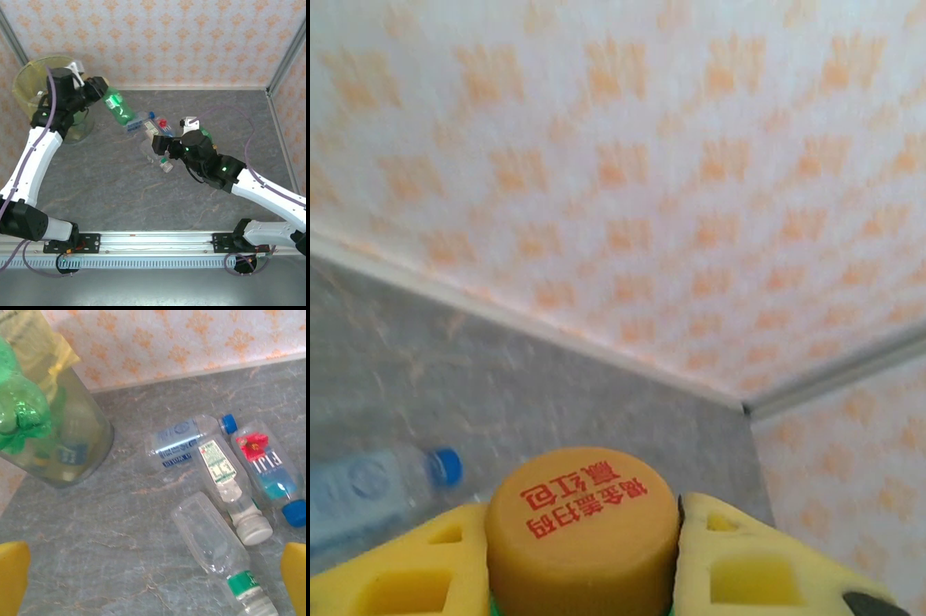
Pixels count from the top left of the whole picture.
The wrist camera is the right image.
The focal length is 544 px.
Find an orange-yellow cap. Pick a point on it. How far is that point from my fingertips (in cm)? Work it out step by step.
Where the fingertips would meet: pixel (589, 533), depth ~ 9.4 cm
Orange-yellow cap: pixel (582, 545), depth ~ 7.3 cm
Ahead = object depth - fingertip depth = 7.3 - 9.4 = -2.1 cm
Right of the fingertips ~ -0.1 cm
Down from the fingertips ~ -0.6 cm
Total distance = sqrt(ahead**2 + right**2 + down**2) = sqrt((-2.1)**2 + (-0.1)**2 + (-0.6)**2) = 2.2 cm
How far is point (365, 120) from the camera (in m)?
0.429
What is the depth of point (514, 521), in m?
0.078
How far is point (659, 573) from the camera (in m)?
0.068
